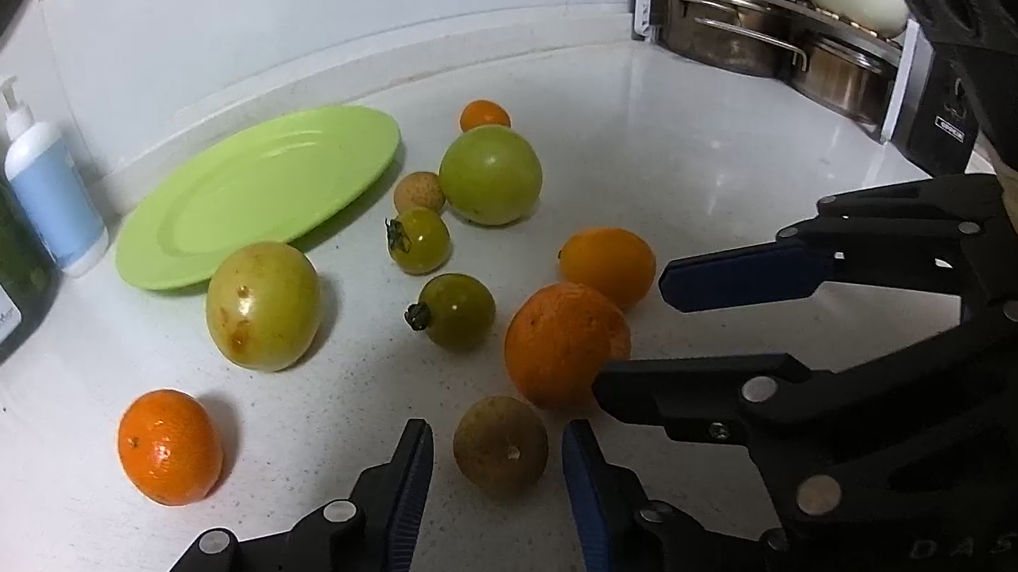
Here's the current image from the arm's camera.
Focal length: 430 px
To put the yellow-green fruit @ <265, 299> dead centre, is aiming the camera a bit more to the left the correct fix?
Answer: yes
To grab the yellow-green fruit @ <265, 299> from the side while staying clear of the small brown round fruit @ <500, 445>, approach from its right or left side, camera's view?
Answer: left
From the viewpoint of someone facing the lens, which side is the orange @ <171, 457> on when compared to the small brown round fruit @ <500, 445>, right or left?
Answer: right
